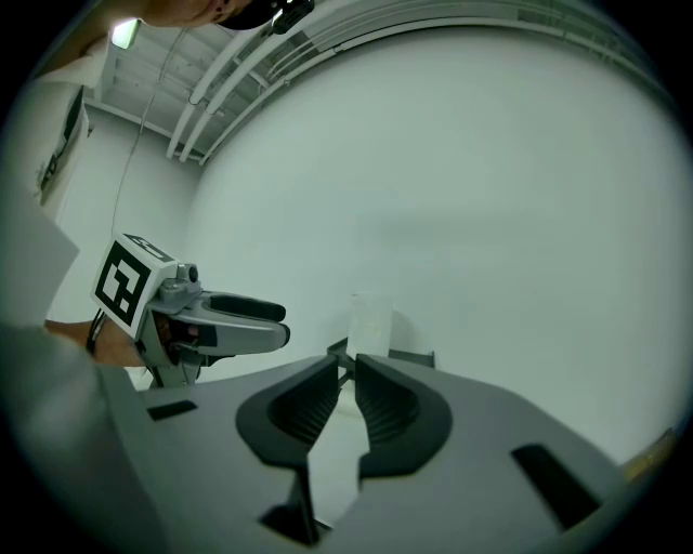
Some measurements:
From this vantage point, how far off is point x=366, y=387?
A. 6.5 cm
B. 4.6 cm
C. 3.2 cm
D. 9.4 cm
D
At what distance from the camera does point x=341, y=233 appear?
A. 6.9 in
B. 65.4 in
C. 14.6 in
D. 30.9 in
C
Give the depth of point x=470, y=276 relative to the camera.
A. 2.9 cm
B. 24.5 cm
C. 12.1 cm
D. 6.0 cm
B
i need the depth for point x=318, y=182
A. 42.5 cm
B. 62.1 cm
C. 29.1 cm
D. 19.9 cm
A
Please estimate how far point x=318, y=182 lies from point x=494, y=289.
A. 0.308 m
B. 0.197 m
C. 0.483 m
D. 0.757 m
C
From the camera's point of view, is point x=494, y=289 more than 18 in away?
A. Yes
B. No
B
